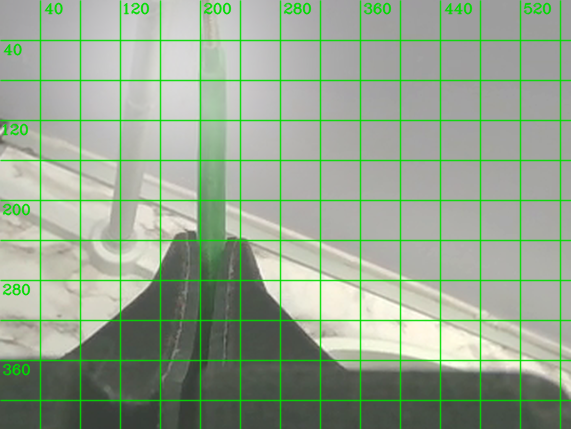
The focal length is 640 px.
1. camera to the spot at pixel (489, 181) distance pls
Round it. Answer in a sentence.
The spot at pixel (489, 181) is at a depth of 24 inches.
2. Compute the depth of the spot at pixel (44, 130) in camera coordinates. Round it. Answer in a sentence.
The range from the camera to the spot at pixel (44, 130) is 29 inches.
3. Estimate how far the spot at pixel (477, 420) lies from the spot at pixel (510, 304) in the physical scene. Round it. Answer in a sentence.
Measured point to point, the spot at pixel (510, 304) and the spot at pixel (477, 420) are 30 inches apart.
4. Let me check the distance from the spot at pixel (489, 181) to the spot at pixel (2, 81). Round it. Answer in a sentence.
The actual distance between the spot at pixel (489, 181) and the spot at pixel (2, 81) is close to 21 inches.
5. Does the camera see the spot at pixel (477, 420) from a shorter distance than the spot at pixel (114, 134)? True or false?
true
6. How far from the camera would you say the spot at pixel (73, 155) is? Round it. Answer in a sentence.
The spot at pixel (73, 155) has a depth from the camera of 29 inches.
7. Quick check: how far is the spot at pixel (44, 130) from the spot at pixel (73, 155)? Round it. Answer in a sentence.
Measured point to point, the spot at pixel (44, 130) and the spot at pixel (73, 155) are 2 inches apart.
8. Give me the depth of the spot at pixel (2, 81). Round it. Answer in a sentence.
The distance from the camera to the spot at pixel (2, 81) comes out to 27 inches.
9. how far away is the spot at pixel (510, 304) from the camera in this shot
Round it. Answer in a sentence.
The distance from the camera to the spot at pixel (510, 304) is 30 inches.
